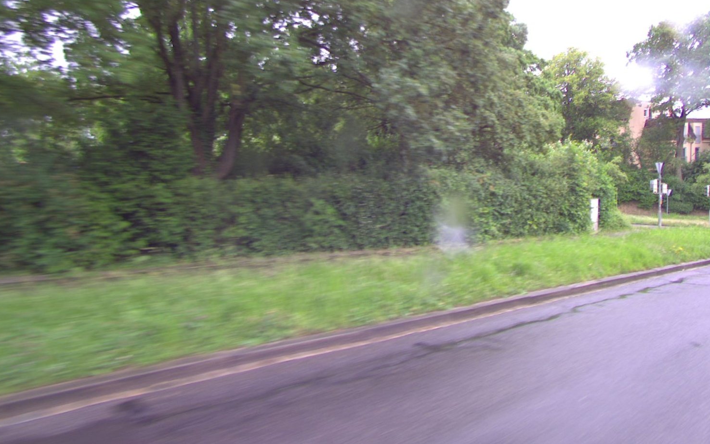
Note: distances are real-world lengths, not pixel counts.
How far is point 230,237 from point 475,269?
4.76 m

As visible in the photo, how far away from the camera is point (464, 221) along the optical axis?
551 inches

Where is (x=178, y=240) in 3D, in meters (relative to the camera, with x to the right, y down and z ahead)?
(-3.22, 0.32, 9.09)

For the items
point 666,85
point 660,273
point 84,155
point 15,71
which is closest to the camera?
point 84,155

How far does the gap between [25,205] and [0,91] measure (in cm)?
277

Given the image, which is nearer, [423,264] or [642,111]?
[423,264]

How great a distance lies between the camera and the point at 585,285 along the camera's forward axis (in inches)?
325

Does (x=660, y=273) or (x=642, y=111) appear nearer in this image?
(x=660, y=273)

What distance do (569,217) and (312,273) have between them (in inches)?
564

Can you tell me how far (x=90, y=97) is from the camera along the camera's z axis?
12459 millimetres

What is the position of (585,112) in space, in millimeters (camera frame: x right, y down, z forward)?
(27709, -12641, 55072)

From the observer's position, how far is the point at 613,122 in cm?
5075

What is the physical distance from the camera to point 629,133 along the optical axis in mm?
52184

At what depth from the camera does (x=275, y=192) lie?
32.7 feet

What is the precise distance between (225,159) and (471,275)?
716 centimetres

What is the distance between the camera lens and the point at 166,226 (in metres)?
8.79

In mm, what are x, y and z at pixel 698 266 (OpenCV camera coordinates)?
(8511, 1076, 11285)

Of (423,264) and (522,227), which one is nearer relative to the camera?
(423,264)

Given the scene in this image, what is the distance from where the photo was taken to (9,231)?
7500mm

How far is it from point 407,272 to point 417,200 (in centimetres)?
532

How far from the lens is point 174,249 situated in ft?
30.3

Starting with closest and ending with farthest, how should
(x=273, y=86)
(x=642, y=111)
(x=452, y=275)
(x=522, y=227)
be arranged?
(x=273, y=86)
(x=452, y=275)
(x=522, y=227)
(x=642, y=111)

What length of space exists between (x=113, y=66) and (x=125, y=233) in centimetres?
321
